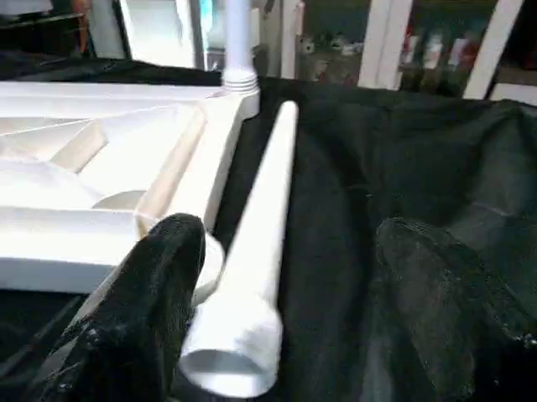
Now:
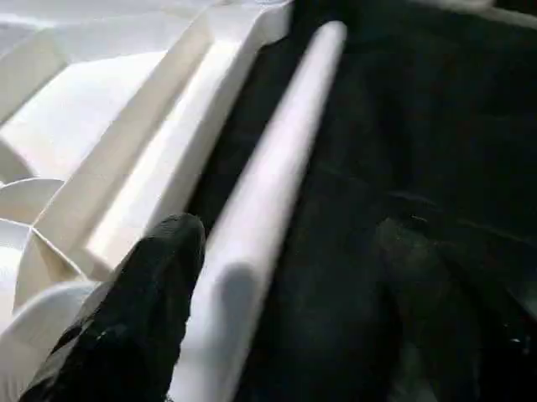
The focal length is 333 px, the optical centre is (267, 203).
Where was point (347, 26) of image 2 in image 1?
[297, 103]
